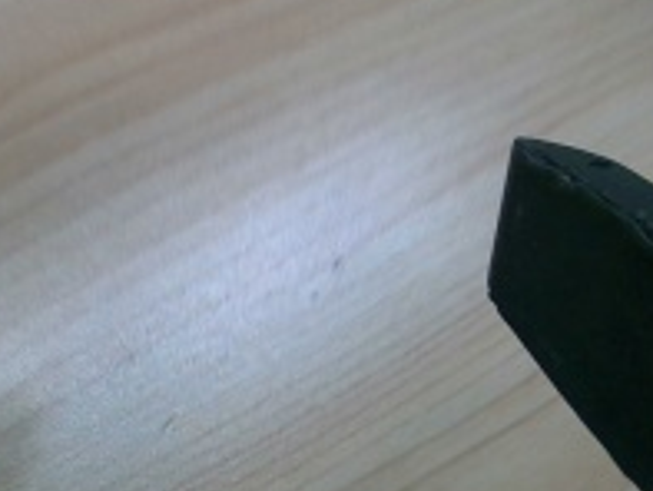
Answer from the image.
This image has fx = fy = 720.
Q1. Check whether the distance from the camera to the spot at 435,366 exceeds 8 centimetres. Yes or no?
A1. yes

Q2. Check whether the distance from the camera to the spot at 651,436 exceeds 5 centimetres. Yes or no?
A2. yes

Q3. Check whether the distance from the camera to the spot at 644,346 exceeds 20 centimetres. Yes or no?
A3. no

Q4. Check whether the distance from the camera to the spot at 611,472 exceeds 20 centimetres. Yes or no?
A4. no

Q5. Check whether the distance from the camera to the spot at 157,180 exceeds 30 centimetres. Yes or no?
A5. no

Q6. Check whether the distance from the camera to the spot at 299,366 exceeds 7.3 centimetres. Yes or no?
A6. yes

